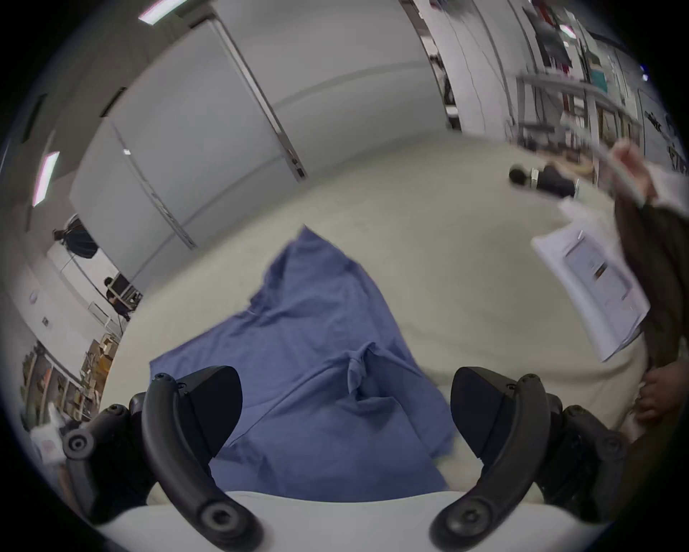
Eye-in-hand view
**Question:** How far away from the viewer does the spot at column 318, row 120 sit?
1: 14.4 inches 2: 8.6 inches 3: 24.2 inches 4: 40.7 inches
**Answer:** 4: 40.7 inches

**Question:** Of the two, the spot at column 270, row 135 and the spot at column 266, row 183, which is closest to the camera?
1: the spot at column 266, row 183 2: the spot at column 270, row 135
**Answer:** 2: the spot at column 270, row 135

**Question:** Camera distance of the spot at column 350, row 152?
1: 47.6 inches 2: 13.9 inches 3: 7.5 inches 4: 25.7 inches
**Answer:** 1: 47.6 inches

